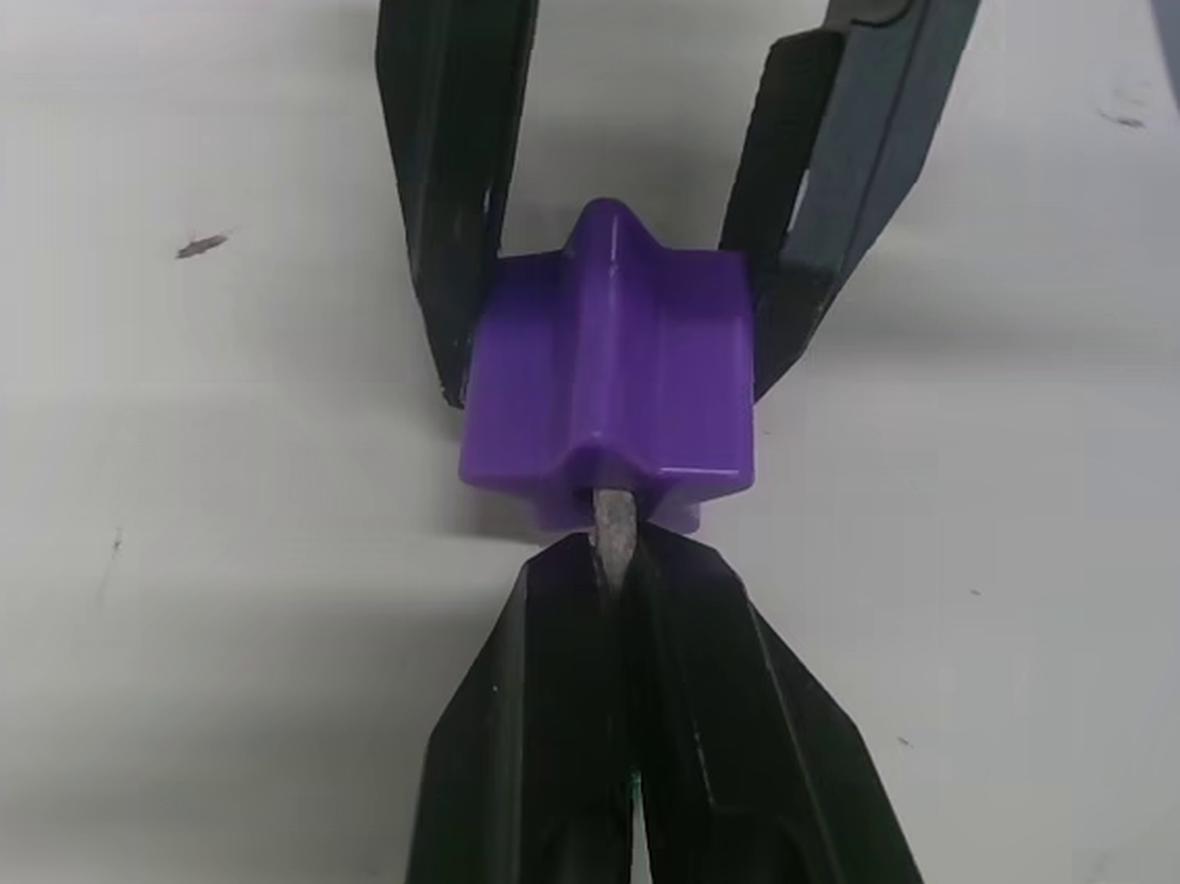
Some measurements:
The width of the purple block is 3.1 centimeters.
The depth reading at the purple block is 8.3 centimeters.
